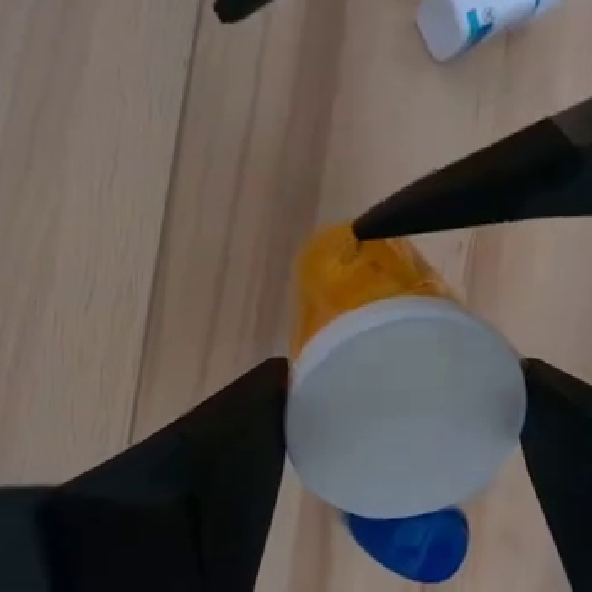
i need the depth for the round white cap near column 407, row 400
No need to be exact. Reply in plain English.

Estimated at 4 in.

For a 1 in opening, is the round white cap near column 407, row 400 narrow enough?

No

